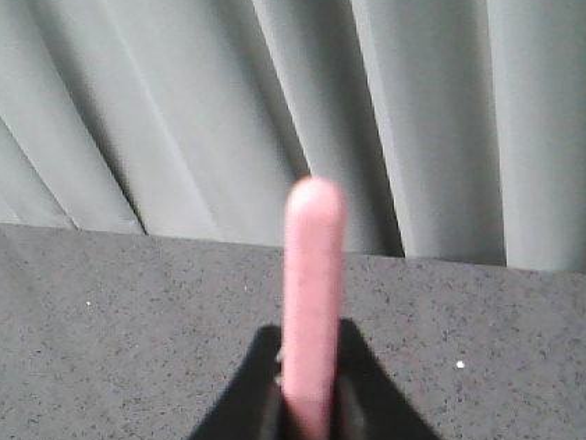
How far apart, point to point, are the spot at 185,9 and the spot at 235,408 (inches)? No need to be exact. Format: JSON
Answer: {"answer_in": 18}
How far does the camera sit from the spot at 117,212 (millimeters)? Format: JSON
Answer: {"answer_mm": 700}
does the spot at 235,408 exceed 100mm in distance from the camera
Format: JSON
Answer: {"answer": false}
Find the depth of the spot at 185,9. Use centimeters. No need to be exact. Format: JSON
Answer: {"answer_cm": 50}
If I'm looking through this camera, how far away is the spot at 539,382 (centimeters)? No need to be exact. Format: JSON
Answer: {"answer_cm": 43}
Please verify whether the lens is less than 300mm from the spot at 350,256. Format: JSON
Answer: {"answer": false}
